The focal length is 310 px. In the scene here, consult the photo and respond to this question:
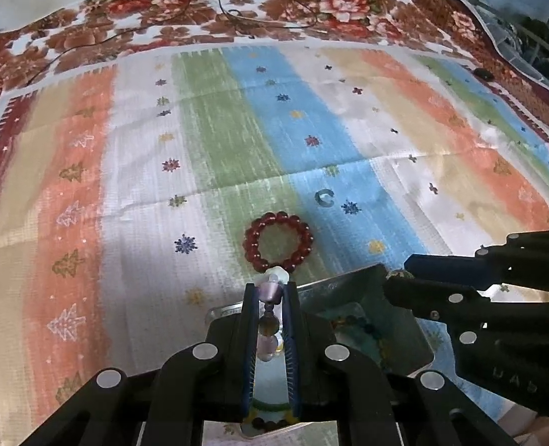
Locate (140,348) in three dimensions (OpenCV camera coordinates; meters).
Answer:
(-0.113, 0.106, 0.229)

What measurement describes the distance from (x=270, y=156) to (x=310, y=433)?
31.5 centimetres

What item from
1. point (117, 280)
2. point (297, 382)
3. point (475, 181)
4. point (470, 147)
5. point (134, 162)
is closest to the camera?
point (297, 382)

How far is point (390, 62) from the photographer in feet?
2.121

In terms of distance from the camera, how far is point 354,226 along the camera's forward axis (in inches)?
13.22

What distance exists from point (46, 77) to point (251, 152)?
0.545 metres

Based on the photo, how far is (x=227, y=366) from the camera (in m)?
0.076

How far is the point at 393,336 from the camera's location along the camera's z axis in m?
0.229

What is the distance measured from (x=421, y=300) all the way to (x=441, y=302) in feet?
0.040

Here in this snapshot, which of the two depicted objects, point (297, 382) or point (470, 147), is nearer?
point (297, 382)

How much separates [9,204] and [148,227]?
0.734 ft

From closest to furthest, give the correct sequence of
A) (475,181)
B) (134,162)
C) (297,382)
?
(297,382)
(134,162)
(475,181)

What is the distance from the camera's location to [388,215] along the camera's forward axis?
34.9 centimetres

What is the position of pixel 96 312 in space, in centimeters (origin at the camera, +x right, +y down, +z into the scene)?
(-16.2, 8.2, 24.1)

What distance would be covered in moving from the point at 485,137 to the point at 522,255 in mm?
511

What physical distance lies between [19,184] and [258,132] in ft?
1.162

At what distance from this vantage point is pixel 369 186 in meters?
0.376

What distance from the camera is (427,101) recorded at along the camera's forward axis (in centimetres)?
54.0

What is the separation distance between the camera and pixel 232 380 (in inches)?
2.81

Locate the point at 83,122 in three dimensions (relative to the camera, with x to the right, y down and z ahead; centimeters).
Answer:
(-30.2, -15.9, 40.6)

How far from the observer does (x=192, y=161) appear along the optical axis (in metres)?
0.372

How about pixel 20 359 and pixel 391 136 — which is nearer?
pixel 20 359

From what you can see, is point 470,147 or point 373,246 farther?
point 470,147
